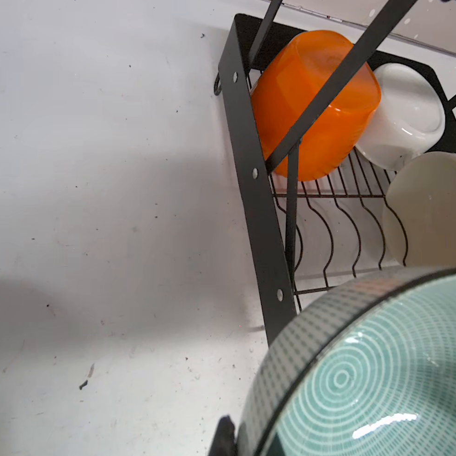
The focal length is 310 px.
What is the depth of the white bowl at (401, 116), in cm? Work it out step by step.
Physical size ~ 11.0 cm
Opposite edges: (391, 170), (416, 71)
Size in pixels = sqrt((416 - 391)**2 + (170 - 71)**2) = 102 px
Depth = focal length * physical size / size in pixels = 310 * 11.0 / 102 = 33.4 cm
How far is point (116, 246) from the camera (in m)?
0.254
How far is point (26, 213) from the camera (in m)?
0.238
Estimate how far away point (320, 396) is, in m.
0.123
